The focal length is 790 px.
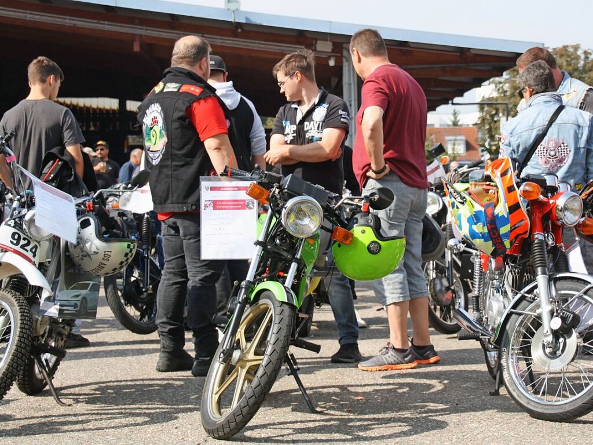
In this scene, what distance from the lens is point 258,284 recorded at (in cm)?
365

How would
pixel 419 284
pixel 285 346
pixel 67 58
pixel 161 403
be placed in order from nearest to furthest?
pixel 285 346, pixel 161 403, pixel 419 284, pixel 67 58

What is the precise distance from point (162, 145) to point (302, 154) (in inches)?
33.9

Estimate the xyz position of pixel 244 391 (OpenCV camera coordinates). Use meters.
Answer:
(-0.22, 0.72, 3.36)

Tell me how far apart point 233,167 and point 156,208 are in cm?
90

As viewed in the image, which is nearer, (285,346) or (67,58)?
(285,346)

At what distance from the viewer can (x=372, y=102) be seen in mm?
4516

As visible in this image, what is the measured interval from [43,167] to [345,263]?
2.10 meters

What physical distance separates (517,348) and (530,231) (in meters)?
0.61

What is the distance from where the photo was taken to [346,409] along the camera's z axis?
154 inches

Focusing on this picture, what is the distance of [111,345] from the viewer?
5.96 m

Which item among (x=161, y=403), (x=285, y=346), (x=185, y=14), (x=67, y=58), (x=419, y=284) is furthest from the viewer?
(x=67, y=58)

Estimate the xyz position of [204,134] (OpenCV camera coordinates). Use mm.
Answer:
(-524, -500, 4504)

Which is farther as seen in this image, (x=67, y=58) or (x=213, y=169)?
(x=67, y=58)

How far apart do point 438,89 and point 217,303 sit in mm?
13602

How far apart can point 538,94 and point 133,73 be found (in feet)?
52.0

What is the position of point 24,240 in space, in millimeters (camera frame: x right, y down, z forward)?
(-1358, 88, 3936)

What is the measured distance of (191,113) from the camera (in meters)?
4.57

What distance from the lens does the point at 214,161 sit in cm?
447

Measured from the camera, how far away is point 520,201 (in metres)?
3.93

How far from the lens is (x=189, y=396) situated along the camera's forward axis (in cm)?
425

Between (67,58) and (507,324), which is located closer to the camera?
(507,324)

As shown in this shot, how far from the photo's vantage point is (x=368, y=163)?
470 centimetres
